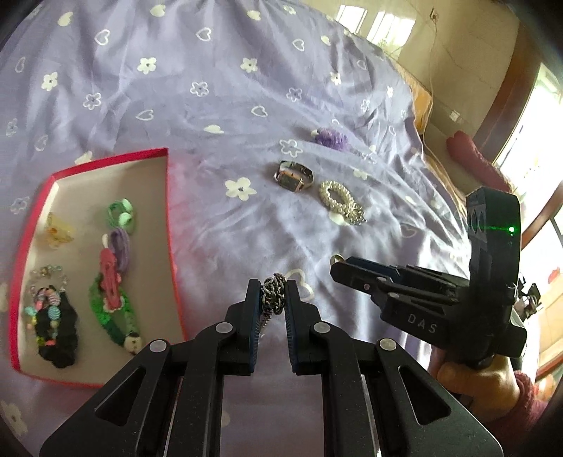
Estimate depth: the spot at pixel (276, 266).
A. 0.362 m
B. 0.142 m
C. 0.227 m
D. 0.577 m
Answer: C
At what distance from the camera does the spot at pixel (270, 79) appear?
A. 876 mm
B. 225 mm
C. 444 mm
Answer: C
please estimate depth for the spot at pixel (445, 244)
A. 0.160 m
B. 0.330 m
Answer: B
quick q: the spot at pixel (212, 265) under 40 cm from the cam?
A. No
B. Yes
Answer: B
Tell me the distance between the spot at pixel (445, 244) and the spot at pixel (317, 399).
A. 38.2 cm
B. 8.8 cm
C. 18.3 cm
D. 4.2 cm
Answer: A
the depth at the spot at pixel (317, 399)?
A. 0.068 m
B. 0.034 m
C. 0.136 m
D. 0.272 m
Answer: C
